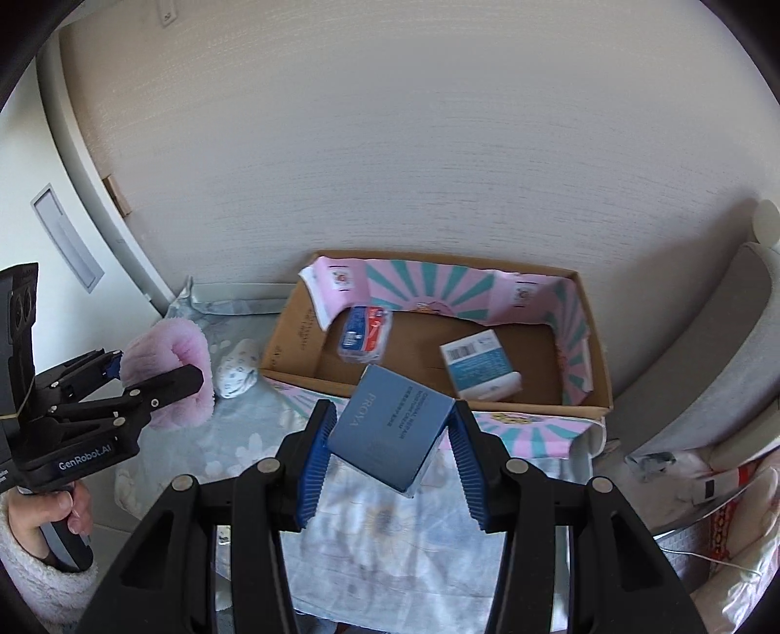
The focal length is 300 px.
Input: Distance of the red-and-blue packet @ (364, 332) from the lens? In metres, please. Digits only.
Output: 0.348
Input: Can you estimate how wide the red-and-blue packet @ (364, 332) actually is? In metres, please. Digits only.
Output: 0.054
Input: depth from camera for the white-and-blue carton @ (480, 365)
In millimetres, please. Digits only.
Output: 302
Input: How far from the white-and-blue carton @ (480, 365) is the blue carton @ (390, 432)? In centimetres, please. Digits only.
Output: 22.3
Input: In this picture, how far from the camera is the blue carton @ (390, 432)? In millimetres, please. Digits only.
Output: 100
